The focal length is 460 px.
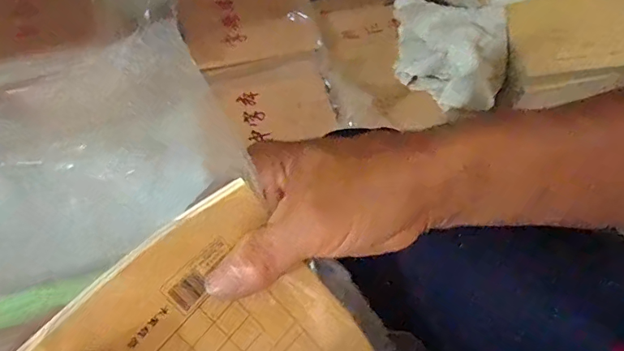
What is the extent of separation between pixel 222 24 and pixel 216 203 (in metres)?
0.51

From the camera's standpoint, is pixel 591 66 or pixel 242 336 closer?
pixel 242 336

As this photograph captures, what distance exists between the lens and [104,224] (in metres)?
0.66

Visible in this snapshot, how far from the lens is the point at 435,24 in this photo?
2.044ft

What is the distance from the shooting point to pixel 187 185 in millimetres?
694

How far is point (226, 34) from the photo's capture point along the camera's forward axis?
0.65 m

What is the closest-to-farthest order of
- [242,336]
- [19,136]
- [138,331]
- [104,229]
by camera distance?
[138,331]
[242,336]
[19,136]
[104,229]

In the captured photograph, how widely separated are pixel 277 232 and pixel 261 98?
0.46 metres

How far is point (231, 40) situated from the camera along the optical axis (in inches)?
25.46

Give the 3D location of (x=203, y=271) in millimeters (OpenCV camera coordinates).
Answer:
(-51, 45, 210)

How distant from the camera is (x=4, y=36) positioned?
533 mm

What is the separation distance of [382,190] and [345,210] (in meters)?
0.02

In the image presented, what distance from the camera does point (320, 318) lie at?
0.24 metres

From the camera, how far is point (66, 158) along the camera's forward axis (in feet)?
2.04

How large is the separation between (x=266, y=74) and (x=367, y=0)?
0.21 m

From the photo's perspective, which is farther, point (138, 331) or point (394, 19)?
point (394, 19)

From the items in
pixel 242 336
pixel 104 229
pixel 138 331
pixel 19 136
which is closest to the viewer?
pixel 138 331

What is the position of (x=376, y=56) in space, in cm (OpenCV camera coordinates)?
(9.4, -17.7, 69.1)

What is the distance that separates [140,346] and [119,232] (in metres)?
0.52

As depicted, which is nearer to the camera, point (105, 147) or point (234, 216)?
point (234, 216)

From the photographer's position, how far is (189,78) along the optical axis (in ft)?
2.02

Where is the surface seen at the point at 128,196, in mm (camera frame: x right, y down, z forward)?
(-275, 32, 665)

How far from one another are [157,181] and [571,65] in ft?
1.92
